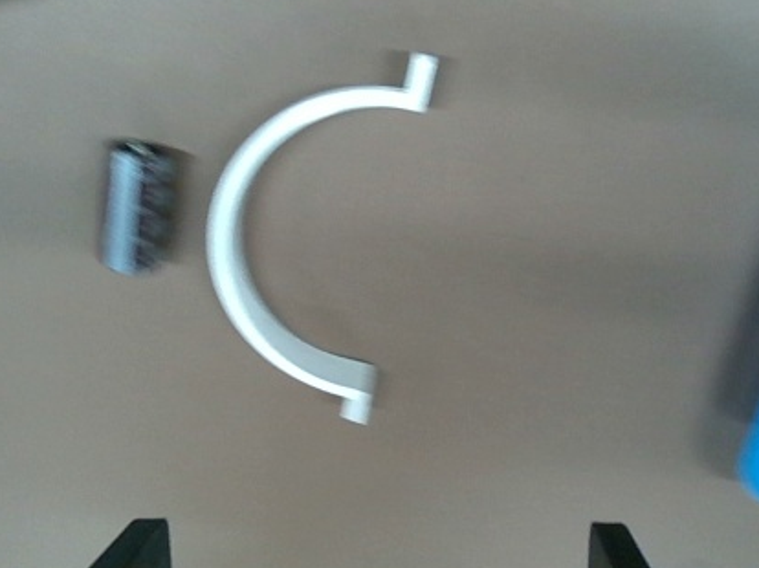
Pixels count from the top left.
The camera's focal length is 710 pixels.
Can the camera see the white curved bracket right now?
yes
